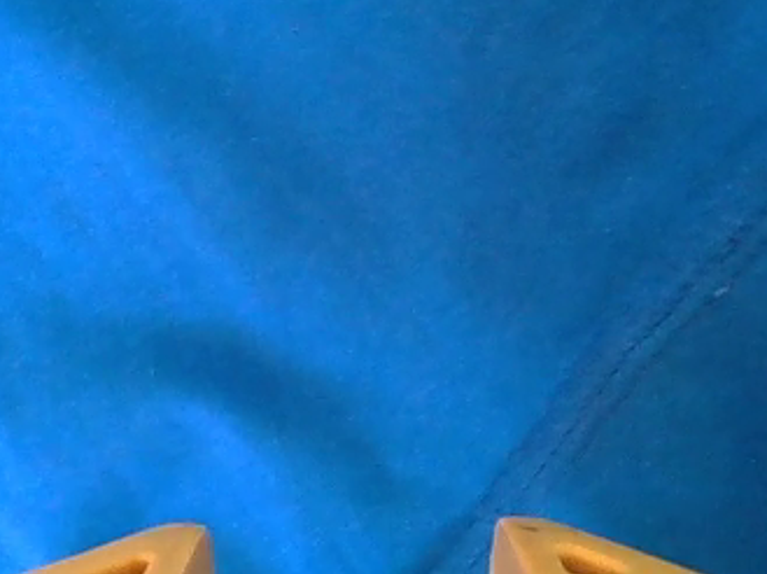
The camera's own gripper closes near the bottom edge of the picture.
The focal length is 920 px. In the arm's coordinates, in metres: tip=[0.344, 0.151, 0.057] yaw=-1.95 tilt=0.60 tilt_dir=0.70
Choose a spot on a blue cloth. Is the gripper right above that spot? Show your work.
Blue cloth: pixel (336, 122)
Going straight down, the gripper lands at: (492, 441)
Gap right in the picture ≈ -0.023 m
Gap up in the picture ≈ 0.042 m
Picture right, in the arm's axes = (cos(yaw), sin(yaw)) = (cos(-1.95), sin(-1.95)) = (-0.370, -0.929)
Picture up, in the arm's axes = (-sin(yaw), cos(yaw)) = (0.929, -0.370)
Move = gap right × picture right + gap up × picture up = -0.023 × (-0.370, -0.929) + 0.042 × (0.929, -0.370) = (0.048, 0.006) m
New position = tip + move = (0.344, 0.151) + (0.048, 0.006) = (0.392, 0.157) m
Length of the move = √(0.048² + 0.006²) = 0.048 m
Lined up (within 0.02 m)? 0.048 ≥ 0.02, so no
